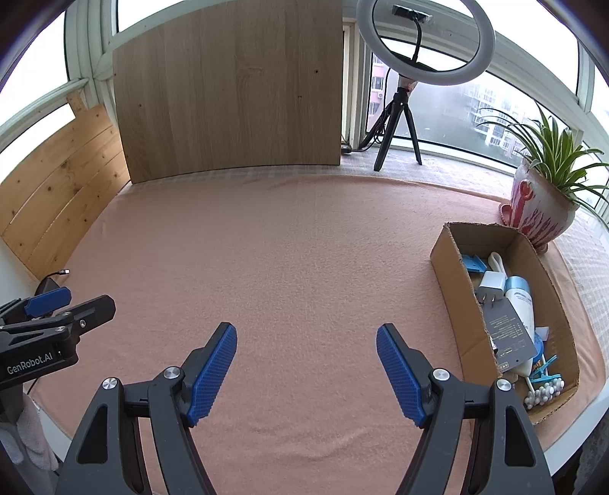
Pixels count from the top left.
(1) How far from the camera would you say the tripod located at (x=404, y=99) is? Round it.
Solution: 0.37 m
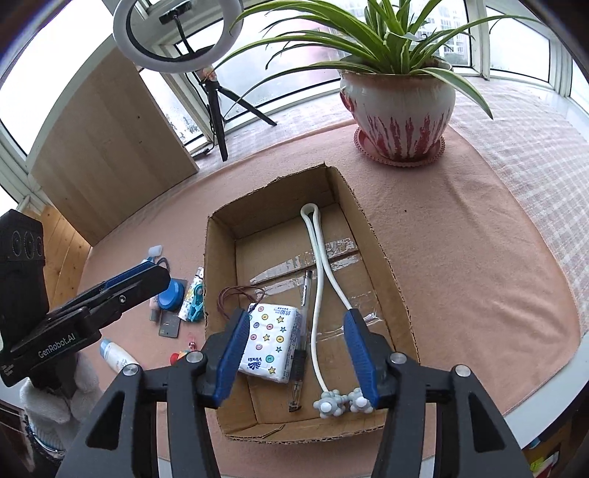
(2) How far from the camera would you say the cardboard box located at (x=383, y=257) is? Round it.
Solution: 0.18 m
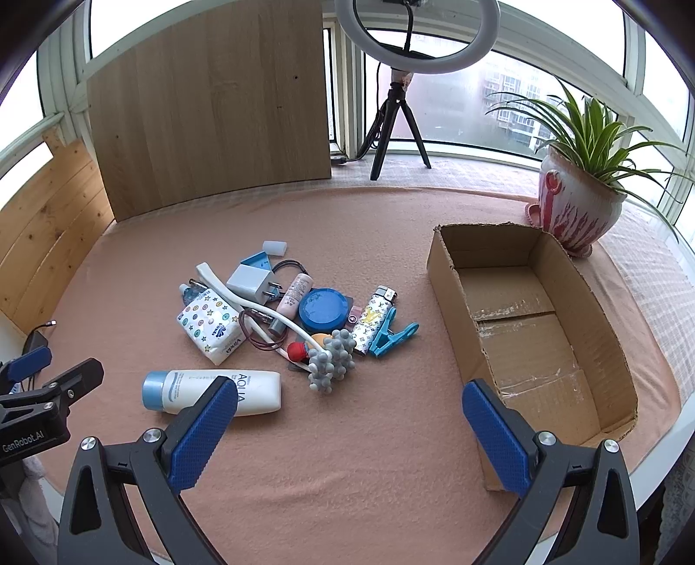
(3) How far from the camera would you say the grey knobbly massager located at (x=332, y=360) is? Round it.
Solution: 0.21 m
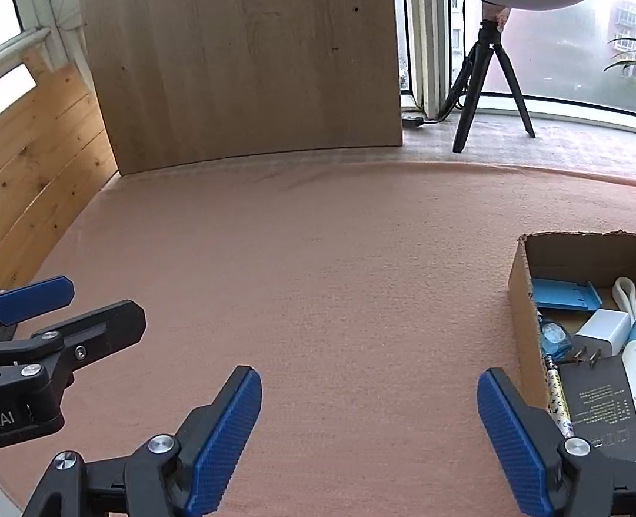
(4) How far from the camera would you say the white charger located at (x=605, y=330) is? Round it.
Solution: 0.20 m
